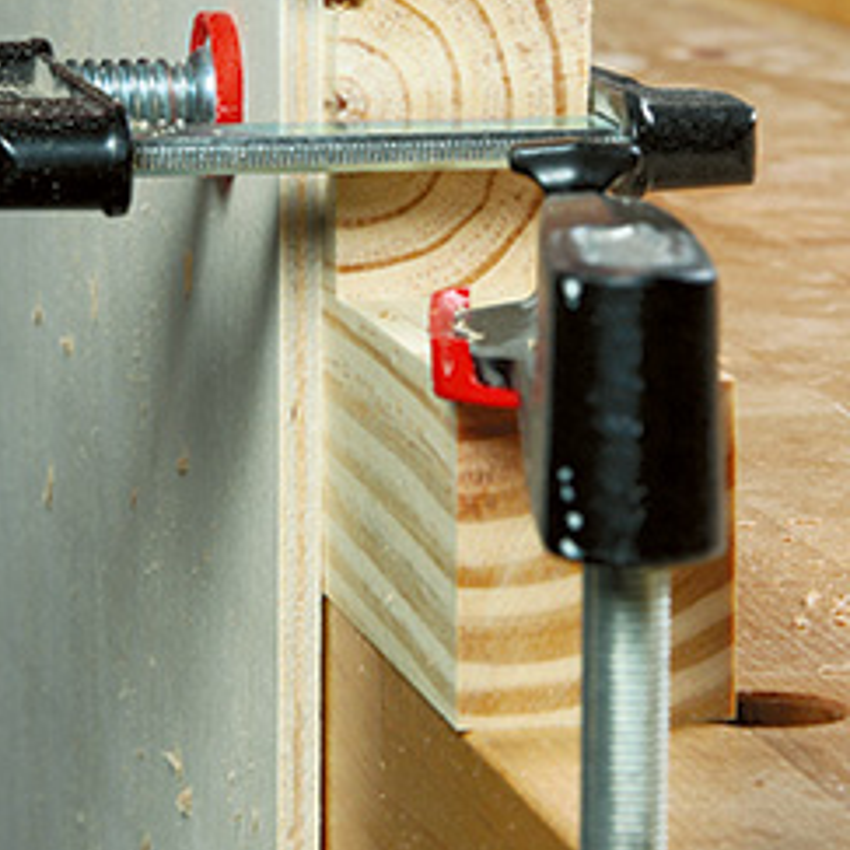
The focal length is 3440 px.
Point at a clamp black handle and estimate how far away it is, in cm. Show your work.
Position in the image: (624, 386)
Endpoints: (613, 197), (634, 564)
Span in pixels = √((634 − 613)² + (564 − 197)²) = 368 px
True span ≈ 6.0 cm
Distance = focal length × true span ÷ span in pixels = 3440 × 6.0 ÷ 368 = 56.1 cm
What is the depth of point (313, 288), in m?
0.72
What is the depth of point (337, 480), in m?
0.71
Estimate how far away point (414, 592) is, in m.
0.68
